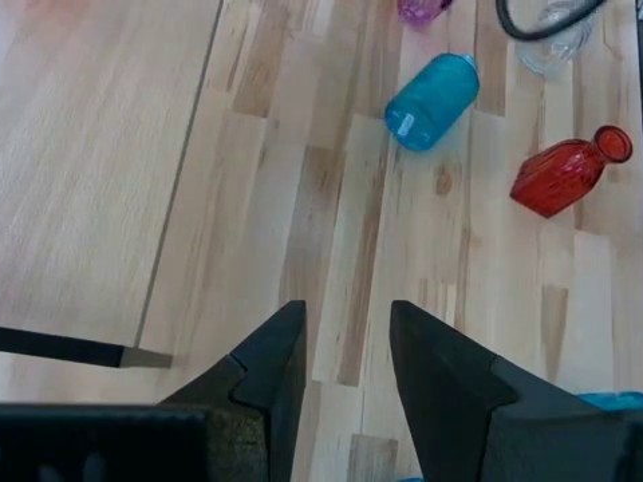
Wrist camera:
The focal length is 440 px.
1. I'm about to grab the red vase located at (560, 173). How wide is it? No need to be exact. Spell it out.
Two inches
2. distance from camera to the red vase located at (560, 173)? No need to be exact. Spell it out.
Seventeen inches
